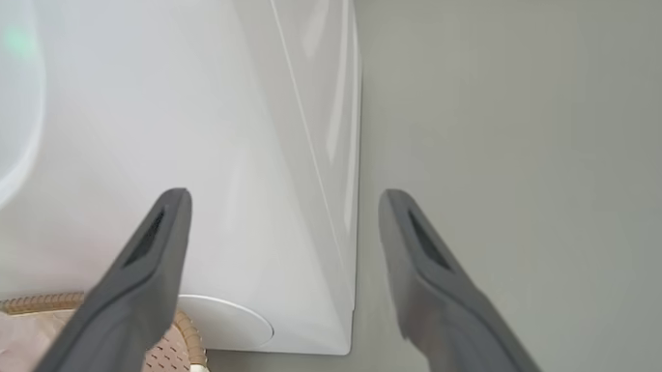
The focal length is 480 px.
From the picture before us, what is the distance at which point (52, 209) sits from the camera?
0.258 meters

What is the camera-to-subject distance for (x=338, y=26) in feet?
1.457

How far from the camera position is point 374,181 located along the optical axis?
53.5 centimetres

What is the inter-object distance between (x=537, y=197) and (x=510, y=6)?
1.198 feet

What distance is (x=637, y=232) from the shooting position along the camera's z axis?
0.442 metres

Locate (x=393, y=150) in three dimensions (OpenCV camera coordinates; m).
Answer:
(0.073, -0.042, 0.565)

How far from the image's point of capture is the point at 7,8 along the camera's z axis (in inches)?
6.95

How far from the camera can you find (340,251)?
355 mm

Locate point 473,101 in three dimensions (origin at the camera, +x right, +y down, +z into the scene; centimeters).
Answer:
(17.1, -10.2, 59.7)

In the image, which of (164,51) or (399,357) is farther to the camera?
(399,357)

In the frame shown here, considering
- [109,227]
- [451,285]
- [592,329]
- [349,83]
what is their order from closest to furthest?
[451,285] < [109,227] < [592,329] < [349,83]

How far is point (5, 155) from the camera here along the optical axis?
24.8cm

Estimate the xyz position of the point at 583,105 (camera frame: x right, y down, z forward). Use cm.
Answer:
(27.8, -9.0, 55.9)

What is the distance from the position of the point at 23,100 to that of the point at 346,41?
1.153 ft

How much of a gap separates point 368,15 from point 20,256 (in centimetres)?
64.0

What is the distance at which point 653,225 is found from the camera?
44.3cm

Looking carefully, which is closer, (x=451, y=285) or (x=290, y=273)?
(x=451, y=285)

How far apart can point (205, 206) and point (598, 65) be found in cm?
54.3

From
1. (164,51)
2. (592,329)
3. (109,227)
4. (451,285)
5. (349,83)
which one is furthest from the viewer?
(349,83)

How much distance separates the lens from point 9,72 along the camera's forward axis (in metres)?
0.205

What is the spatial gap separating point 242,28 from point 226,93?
28mm

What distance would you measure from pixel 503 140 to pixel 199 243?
38.8 centimetres
